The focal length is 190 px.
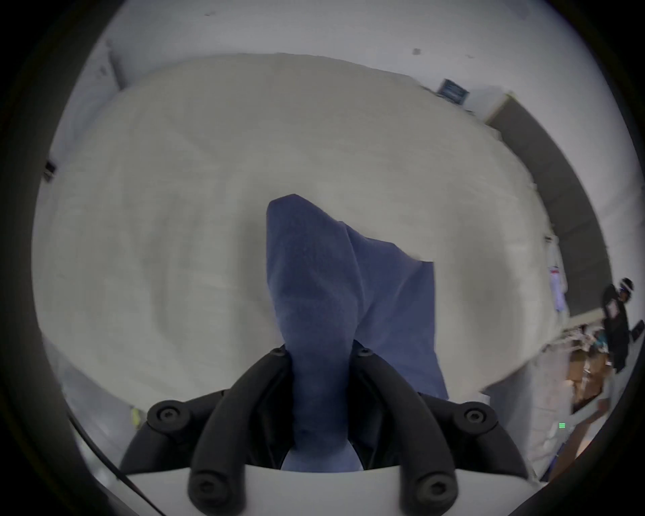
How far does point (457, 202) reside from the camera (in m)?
0.298

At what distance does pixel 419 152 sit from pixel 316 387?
0.420 metres

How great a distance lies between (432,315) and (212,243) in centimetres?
28.5

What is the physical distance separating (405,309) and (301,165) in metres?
0.234

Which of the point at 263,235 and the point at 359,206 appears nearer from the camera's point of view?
the point at 263,235

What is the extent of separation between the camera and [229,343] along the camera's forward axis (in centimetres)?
16.5

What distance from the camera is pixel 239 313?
17.6cm

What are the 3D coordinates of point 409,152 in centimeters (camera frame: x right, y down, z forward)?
(16.9, -20.8, 31.0)

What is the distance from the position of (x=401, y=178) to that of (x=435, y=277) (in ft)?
0.544

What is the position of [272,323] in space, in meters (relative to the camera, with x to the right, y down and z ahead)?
(-0.050, 0.065, 0.180)

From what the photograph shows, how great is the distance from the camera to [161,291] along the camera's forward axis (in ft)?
0.530

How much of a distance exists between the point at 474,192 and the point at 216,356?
1.784 feet

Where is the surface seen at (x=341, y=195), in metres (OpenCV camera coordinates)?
(0.025, -0.083, 0.242)

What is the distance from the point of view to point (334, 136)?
0.914 feet

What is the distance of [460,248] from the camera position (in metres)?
0.266

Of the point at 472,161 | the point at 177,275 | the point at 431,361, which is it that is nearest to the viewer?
the point at 177,275

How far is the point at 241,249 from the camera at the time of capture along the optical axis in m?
0.196

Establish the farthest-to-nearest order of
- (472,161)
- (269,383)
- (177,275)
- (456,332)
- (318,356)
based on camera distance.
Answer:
(472,161), (456,332), (177,275), (318,356), (269,383)

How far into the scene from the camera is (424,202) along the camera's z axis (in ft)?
0.901

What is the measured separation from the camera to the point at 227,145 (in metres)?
0.233

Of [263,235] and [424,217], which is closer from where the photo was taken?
[263,235]

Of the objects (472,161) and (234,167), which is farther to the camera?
(472,161)

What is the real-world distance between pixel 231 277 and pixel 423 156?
1.310ft
